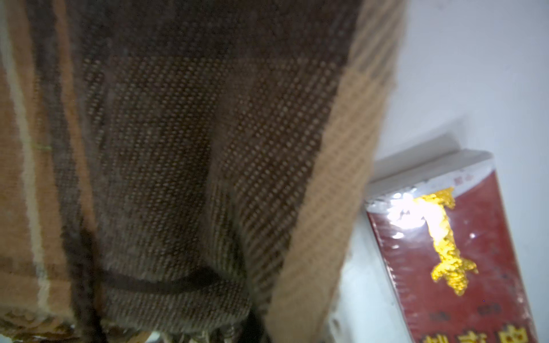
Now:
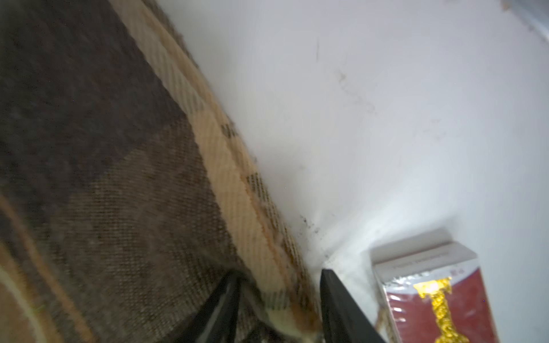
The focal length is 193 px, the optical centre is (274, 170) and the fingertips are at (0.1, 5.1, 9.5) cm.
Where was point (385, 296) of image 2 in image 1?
[370, 219]
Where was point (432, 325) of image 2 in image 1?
[428, 250]
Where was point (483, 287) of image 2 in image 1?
[499, 196]
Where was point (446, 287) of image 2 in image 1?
[448, 200]
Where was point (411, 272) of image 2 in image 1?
[402, 185]
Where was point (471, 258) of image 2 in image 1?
[483, 159]
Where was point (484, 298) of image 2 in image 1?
[500, 211]
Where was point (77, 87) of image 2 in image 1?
out of view
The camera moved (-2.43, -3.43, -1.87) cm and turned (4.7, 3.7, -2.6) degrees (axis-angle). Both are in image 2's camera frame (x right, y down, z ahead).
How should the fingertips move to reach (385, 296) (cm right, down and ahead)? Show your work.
In image 1: (370, 219)
Lens distortion: small, but non-square pixels can throw off triangulation
Depth ≈ 10.1 cm
Right of the camera ≈ 5.9 cm
Down from the camera ≈ 6.2 cm
Offset = (right, down, depth) − fingertips = (5.9, 6.2, 10.1) − (0.1, 5.1, 9.5) = (5.8, 1.1, 0.6) cm
Is that point where the fingertips would close? no
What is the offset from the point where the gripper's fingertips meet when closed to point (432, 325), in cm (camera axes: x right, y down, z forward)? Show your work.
In image 1: (428, 250)
Lens distortion: small, but non-square pixels can throw off triangulation
Depth ≈ 9.8 cm
Right of the camera ≈ 8.1 cm
Down from the camera ≈ 7.4 cm
Offset = (right, down, depth) − fingertips = (8.1, 7.4, 9.8) − (0.1, 5.1, 9.5) = (8.0, 2.3, 0.3) cm
Is that point where the fingertips would close? no
